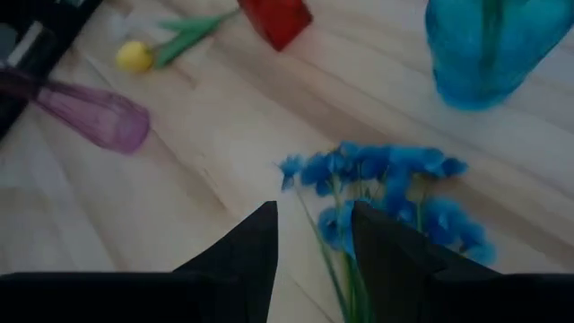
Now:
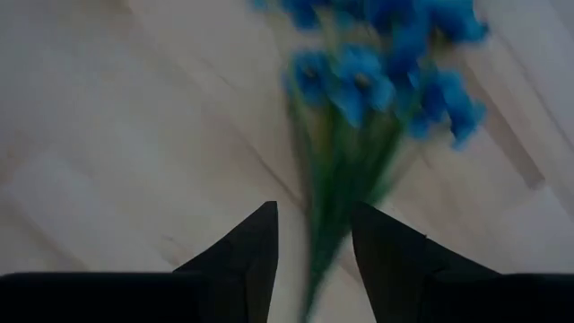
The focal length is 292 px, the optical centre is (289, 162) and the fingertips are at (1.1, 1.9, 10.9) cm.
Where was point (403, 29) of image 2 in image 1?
[392, 177]
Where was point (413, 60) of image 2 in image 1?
[402, 198]
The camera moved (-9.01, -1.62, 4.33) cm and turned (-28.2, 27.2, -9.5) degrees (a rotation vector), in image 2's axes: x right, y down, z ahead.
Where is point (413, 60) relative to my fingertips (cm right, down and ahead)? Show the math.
In image 1: (402, 198)
Lens distortion: small
Without the rotation = (402, 198) rotated by (28.2, -27.2, 9.5) degrees = (263, 56)
Disparity in x = 263 - 413 = -150 px
Pixels from centre = 263 - 289 = -26 px
Depth = (focal length × move right - pixels from centre × move ahead) / disparity = (292 × (-9.01) - (-26) × 4.33) / (-150) = (-2630.92 - (-112.58)) / (-150) = -2518.34 / (-150) = 16.8 cm
Right of the camera = (x - centre x) × depth / focal length = (413 - 289) × 16.8 / 292 = 7.1 cm
Down from the camera = (y - centre y) × depth / focal length = (60 - 162) × 16.8 / 292 = -5.9 cm
From the fingertips = (right, down, depth) - fingertips = (7.1, -5.9, 16.8) - (1.1, 1.9, 10.9) = (6.0, -7.8, 5.9) cm
If I closed now, would that point be between the fingertips? no
